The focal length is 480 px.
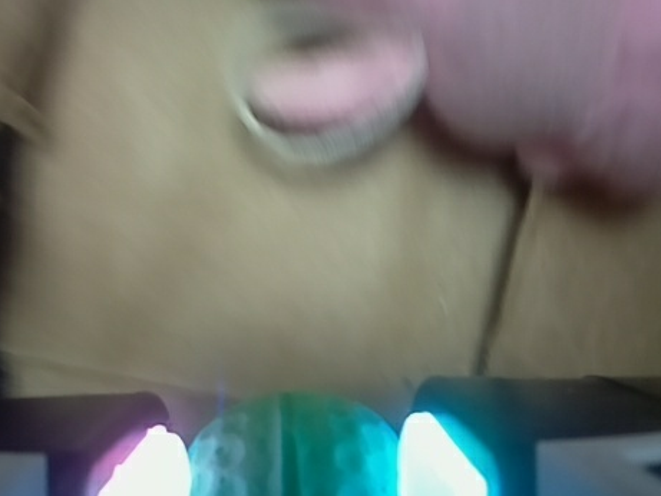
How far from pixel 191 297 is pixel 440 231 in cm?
6.1

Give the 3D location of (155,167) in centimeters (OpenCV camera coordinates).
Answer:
(-3.9, -1.8, 10.3)

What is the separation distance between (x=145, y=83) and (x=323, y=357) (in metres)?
0.074

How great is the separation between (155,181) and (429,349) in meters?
0.073

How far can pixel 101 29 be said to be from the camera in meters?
0.104

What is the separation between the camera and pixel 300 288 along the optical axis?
0.107 m

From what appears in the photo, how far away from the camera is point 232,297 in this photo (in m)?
0.103

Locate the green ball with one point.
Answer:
(293, 495)

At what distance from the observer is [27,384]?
0.297 ft

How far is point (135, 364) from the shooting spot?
0.097 meters

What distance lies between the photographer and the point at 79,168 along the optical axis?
99 millimetres

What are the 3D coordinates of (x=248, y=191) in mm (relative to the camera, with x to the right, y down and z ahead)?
(-18, -13, 107)

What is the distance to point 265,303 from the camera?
104 millimetres

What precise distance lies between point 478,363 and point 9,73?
0.127 m

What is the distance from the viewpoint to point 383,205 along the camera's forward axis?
0.376 ft
